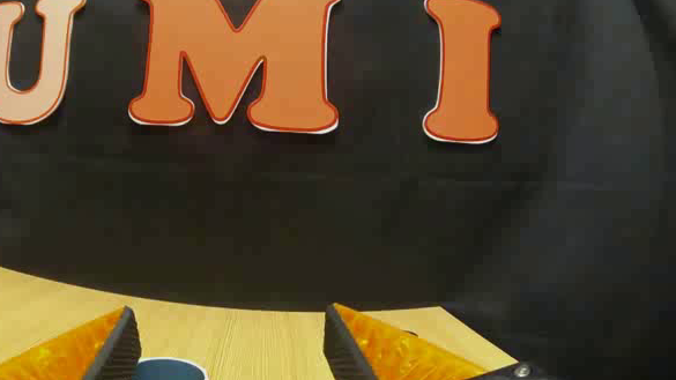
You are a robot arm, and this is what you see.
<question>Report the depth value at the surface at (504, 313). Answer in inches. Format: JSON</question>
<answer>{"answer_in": 30.3}</answer>
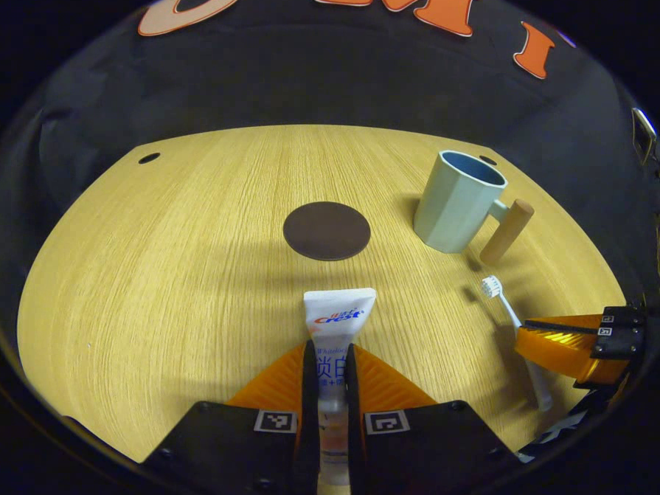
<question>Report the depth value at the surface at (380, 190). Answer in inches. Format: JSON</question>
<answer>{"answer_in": 13.8}</answer>
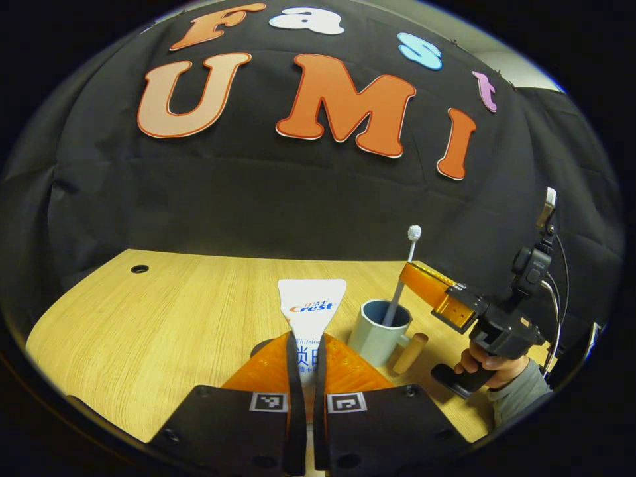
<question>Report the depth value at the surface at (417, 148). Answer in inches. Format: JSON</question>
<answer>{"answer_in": 22.8}</answer>
